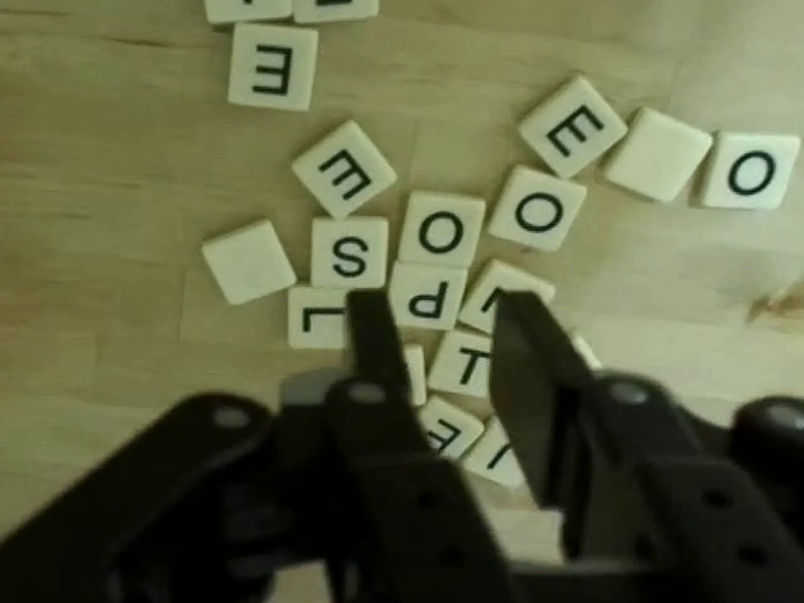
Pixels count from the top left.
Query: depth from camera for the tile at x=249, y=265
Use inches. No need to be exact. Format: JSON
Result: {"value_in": 9}
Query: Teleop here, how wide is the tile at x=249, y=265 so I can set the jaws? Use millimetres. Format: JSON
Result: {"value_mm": 19}
